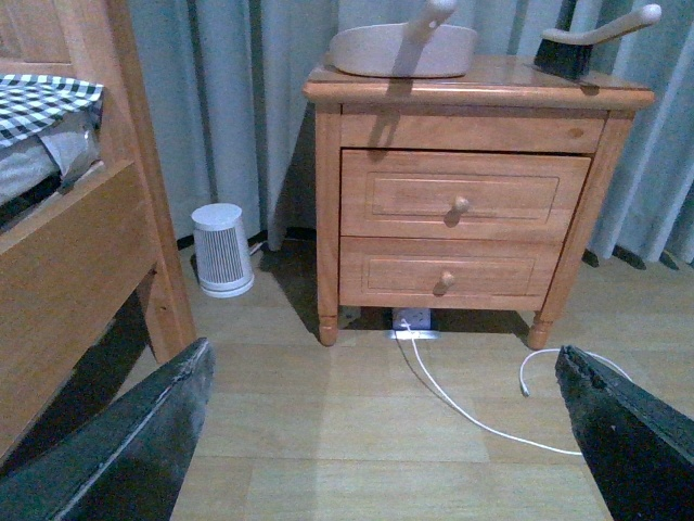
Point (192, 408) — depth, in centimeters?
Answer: 8.5 centimeters
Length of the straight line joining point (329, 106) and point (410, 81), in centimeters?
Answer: 11.8 centimeters
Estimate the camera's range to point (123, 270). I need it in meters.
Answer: 0.567 meters
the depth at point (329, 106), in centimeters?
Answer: 61.6 centimeters
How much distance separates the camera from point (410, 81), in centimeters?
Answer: 59.6 centimeters
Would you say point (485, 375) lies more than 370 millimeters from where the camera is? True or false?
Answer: True
